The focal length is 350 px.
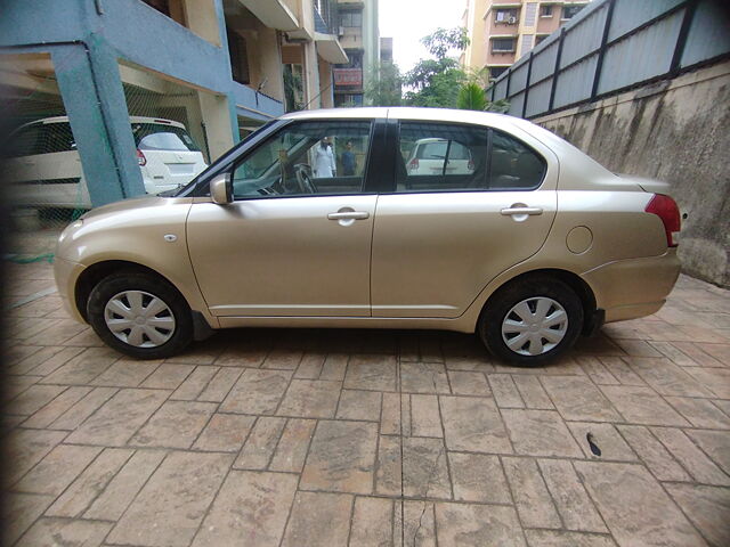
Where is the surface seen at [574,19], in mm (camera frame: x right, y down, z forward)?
(4960, -6014, 8234)

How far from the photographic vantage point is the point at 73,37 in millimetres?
4414

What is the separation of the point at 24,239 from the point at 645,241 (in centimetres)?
288

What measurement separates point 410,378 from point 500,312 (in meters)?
0.75

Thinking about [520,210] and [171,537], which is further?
[520,210]

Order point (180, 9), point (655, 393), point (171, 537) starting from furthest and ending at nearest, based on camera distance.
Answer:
point (180, 9) > point (655, 393) > point (171, 537)

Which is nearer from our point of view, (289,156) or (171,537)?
(171,537)

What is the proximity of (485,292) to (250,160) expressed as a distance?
5.92 feet

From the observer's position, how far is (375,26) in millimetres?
33156

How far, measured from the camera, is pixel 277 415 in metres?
2.02

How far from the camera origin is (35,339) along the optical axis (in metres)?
2.88

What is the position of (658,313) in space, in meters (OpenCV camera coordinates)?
(2.78, 0.38, 3.29)

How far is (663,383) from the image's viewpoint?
2.28 meters

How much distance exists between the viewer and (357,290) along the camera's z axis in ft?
7.63

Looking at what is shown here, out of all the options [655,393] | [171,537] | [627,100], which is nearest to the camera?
[171,537]

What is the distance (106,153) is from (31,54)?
125cm

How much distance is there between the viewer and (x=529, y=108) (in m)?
11.6

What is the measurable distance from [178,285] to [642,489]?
2786 millimetres

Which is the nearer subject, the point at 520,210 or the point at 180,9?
the point at 520,210

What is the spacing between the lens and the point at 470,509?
147 cm

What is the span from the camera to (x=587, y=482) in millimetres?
1592

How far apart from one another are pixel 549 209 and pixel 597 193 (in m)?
0.32

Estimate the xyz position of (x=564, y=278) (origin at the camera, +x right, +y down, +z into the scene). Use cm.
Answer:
(133, 3, 231)
